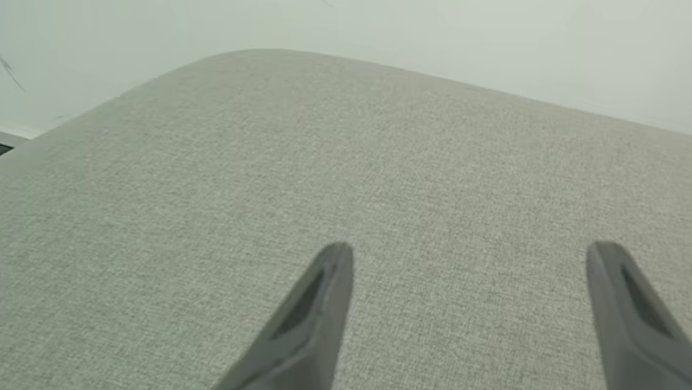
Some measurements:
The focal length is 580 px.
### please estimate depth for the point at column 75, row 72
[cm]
85.3cm

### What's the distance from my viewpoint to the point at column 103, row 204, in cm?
32.3cm

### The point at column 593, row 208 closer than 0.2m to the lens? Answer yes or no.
no

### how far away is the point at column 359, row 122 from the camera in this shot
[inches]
15.9in

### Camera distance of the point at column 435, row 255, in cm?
27.9cm

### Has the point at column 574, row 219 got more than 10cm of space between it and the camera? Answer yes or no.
yes

